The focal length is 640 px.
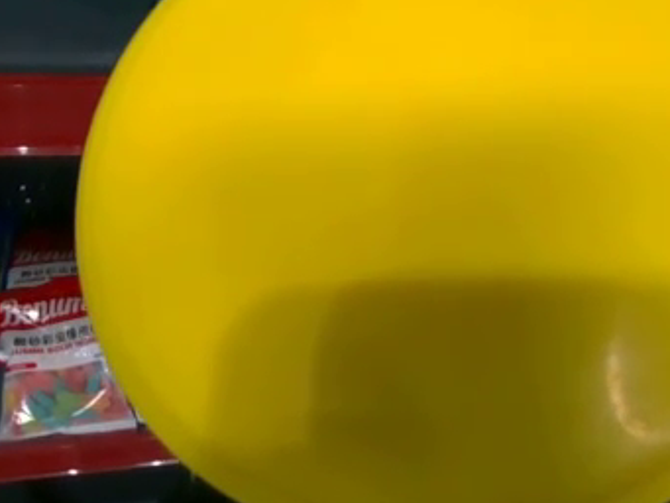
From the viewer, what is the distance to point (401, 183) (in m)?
0.066

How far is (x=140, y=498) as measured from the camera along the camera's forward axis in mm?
981

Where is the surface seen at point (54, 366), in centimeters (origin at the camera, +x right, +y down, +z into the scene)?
(-28.6, 11.8, 66.9)

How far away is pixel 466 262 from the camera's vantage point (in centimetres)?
6.4

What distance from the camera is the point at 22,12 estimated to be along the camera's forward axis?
364 mm

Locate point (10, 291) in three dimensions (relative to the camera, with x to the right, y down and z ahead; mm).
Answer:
(-348, 45, 713)

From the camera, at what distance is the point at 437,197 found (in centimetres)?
6.5

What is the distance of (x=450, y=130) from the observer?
0.067 metres

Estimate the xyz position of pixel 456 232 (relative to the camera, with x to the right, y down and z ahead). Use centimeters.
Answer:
(1.2, -0.2, 6.5)

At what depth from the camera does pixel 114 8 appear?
1.245 feet

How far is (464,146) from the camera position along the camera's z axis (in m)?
0.066

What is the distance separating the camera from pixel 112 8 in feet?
1.244
